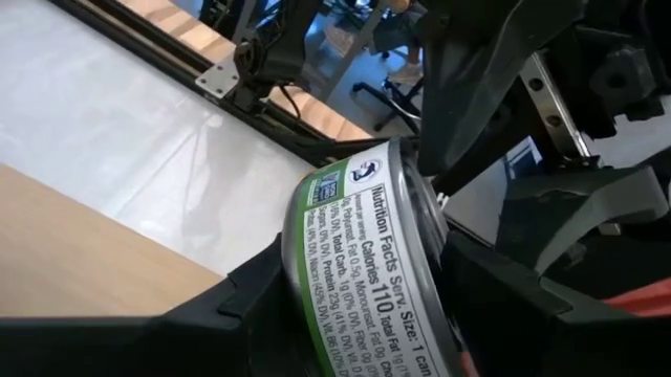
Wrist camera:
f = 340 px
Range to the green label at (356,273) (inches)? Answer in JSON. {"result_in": 3}
